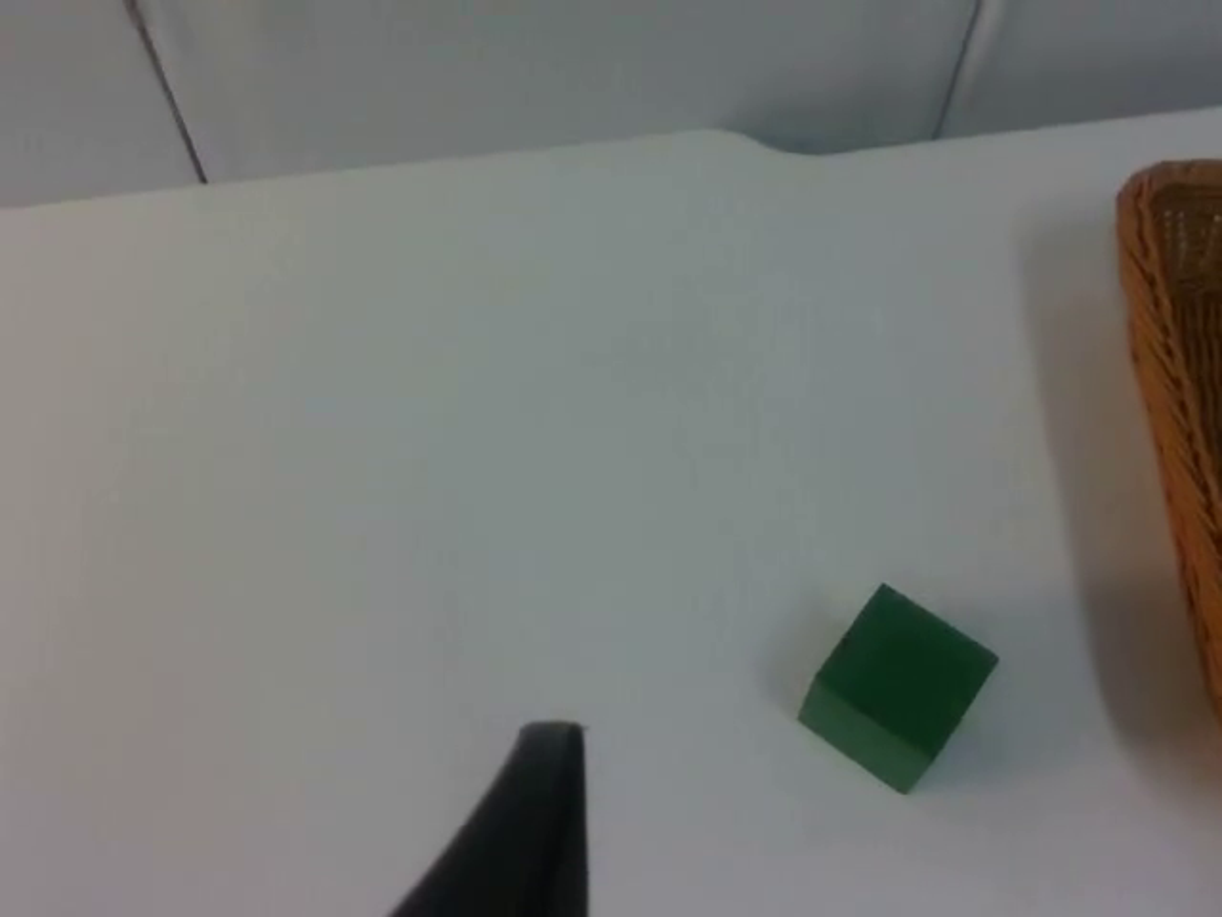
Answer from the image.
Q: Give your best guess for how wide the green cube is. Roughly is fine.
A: 5 centimetres
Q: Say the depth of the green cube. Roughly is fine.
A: 43 centimetres
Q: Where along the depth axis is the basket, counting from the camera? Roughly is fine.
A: 54 centimetres
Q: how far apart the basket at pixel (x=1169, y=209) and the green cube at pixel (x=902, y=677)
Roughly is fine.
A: 27 centimetres
